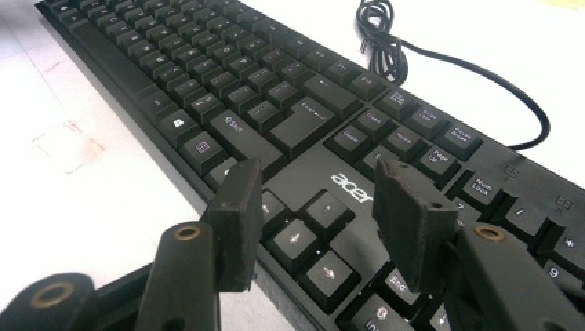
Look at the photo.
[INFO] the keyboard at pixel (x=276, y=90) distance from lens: 6.9 inches.
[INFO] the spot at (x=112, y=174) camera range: 6.5 inches.
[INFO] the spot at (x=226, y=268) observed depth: 3.0 inches.
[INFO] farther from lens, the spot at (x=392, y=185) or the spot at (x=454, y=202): The spot at (x=454, y=202).
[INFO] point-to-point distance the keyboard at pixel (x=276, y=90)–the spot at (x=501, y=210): 5.0 inches.
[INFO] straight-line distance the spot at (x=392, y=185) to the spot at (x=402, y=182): 0.2 inches.
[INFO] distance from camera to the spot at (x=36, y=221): 5.9 inches.
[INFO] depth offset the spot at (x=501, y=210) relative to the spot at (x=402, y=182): 1.9 inches.
